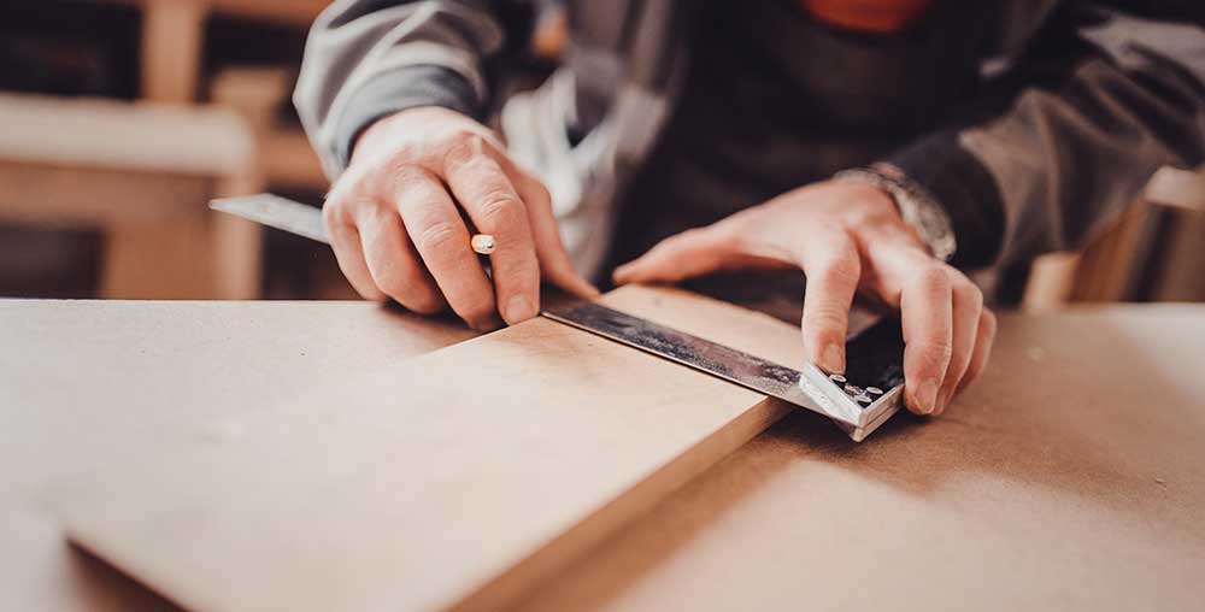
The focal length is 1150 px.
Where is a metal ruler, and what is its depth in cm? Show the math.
Location: (682, 348)
Edge pixels: (210, 204), (899, 401)
Apparent span = √((899 - 210)² + (401 - 204)²) = 717 px
Real span ≈ 28.4 cm
Distance = focal length × real span / apparent span = 1150 × 28.4 / 717 = 45.6 cm
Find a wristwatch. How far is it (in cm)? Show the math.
Location: (910, 205)
Edge pixels: (858, 168), (957, 247)
Apparent span = √((957 - 858)² + (247 - 168)²) = 127 px
Real span ≈ 6.3 cm
Distance = focal length × real span / apparent span = 1150 × 6.3 / 127 = 57.0 cm
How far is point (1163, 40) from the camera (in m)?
0.630
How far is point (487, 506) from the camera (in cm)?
33.4
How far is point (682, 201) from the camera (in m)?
0.782
